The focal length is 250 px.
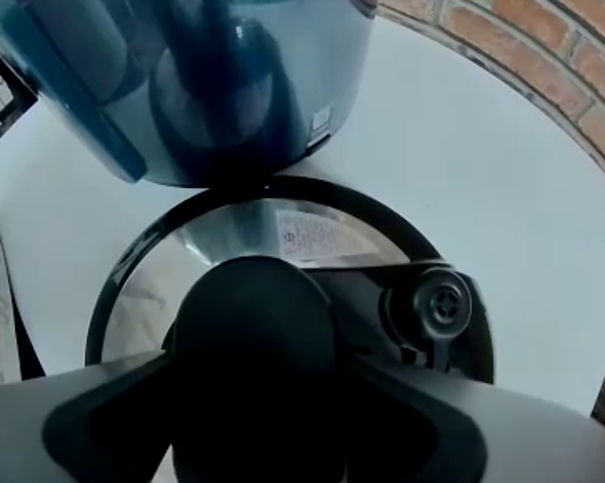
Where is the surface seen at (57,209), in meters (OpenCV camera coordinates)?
(-0.244, -0.032, 0.182)

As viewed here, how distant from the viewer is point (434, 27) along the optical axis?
0.941ft

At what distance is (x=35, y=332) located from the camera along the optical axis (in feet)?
0.469

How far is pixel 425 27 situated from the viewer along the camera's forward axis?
11.57 inches

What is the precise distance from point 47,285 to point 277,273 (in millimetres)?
225

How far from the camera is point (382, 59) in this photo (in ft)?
0.865

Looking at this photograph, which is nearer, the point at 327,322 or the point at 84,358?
the point at 327,322

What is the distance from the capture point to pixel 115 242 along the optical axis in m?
0.174

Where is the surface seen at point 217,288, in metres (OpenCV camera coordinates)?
(-0.033, 0.019, 0.096)

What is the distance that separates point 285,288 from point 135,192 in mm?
176

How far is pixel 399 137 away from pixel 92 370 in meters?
0.265

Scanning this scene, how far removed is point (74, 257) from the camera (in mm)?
167

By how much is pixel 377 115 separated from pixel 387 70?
0.084 m

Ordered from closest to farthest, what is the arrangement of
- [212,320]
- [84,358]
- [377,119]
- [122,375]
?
[122,375]
[212,320]
[84,358]
[377,119]

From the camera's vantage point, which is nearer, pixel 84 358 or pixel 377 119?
pixel 84 358

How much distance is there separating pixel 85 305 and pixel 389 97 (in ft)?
1.124

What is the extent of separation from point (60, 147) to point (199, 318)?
1.018 feet

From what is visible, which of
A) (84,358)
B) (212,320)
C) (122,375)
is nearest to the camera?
(122,375)

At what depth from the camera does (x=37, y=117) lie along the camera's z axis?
23.3cm

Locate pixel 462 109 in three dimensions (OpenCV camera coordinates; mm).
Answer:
(179, -141, 241)

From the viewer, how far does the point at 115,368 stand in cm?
6.9

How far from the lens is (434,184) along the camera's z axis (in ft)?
0.673

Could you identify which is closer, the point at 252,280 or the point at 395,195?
the point at 252,280
